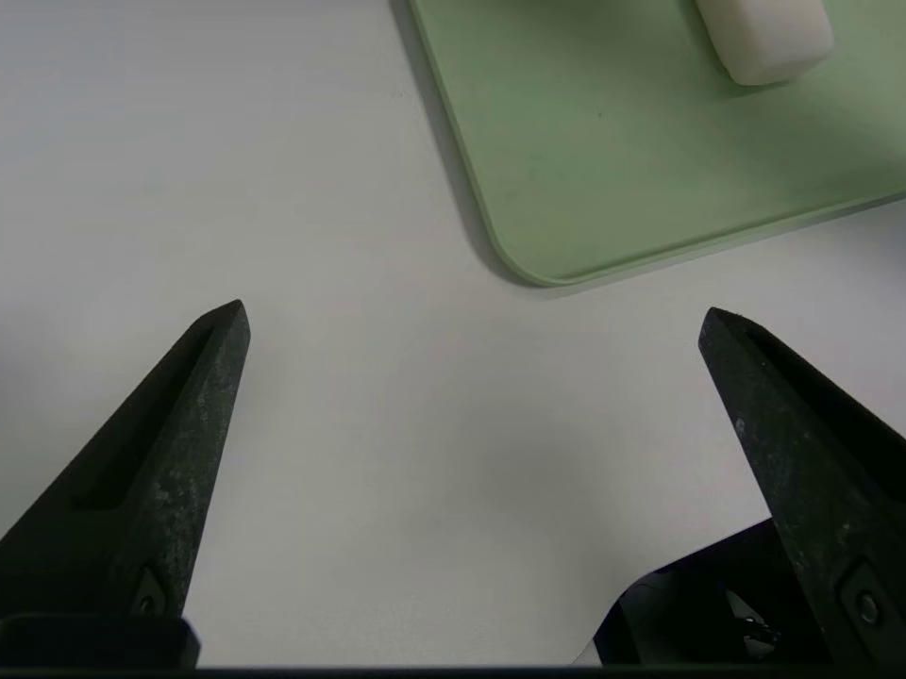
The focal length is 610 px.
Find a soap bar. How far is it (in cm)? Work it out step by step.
Position in the image: (761, 38)
Edge pixels: (713, 43), (833, 43)
Apparent span = 833 - 713 = 120 px
Physical span: about 6.7 cm
Depth = focal length * physical span / apparent span = 610 * 6.7 / 120 = 34.1 cm
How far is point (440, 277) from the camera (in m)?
0.291
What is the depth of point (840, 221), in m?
0.354
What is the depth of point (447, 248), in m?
0.294
